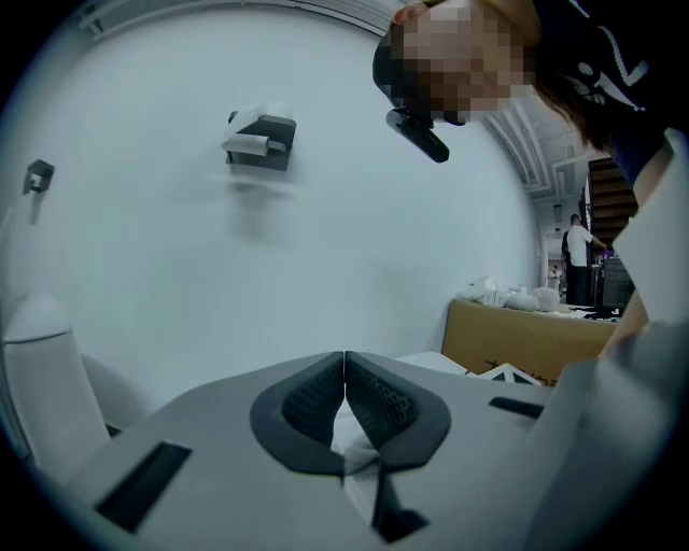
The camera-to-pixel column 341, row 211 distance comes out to 46.9 cm.
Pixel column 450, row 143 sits 67.2 cm from the camera.
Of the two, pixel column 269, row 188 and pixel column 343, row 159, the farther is pixel column 343, row 159.
